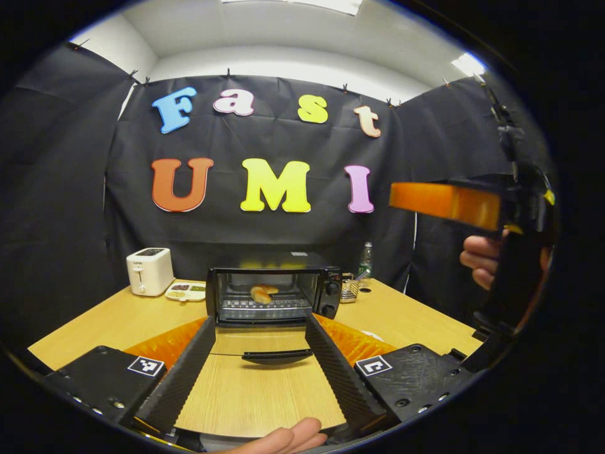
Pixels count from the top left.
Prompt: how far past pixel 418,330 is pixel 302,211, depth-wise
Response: 0.562m

